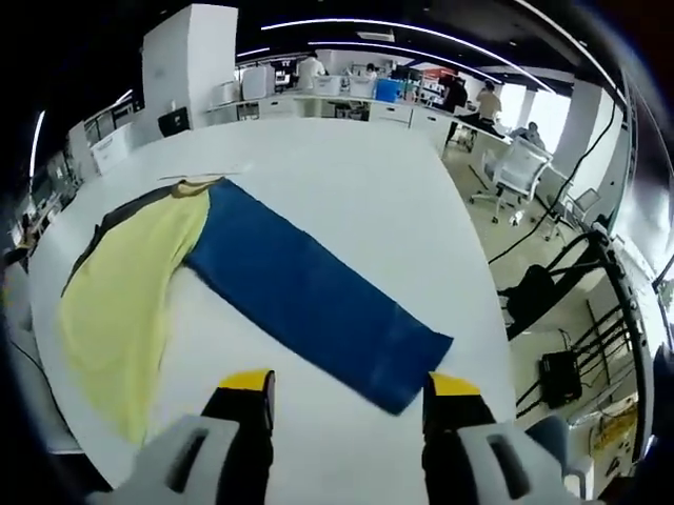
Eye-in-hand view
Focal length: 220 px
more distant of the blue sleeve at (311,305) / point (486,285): point (486,285)
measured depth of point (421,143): 63 cm
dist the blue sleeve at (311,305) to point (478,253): 24 cm
